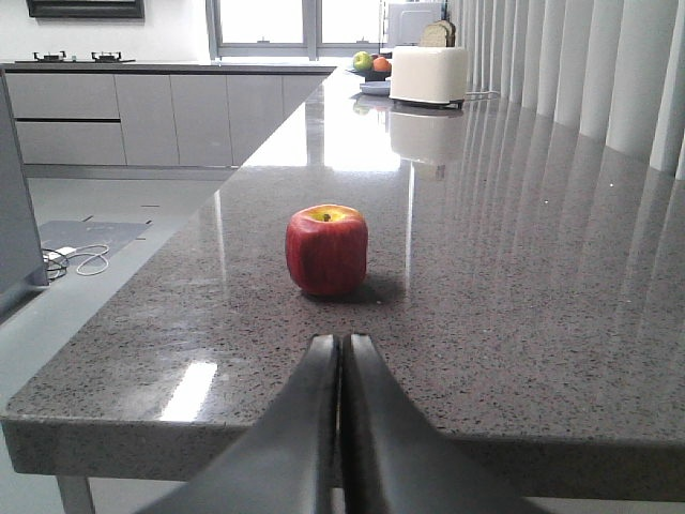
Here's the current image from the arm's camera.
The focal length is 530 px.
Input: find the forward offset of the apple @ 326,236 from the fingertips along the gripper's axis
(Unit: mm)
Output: 272mm
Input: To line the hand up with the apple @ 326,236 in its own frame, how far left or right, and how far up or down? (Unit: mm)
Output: left by 8mm / down by 70mm
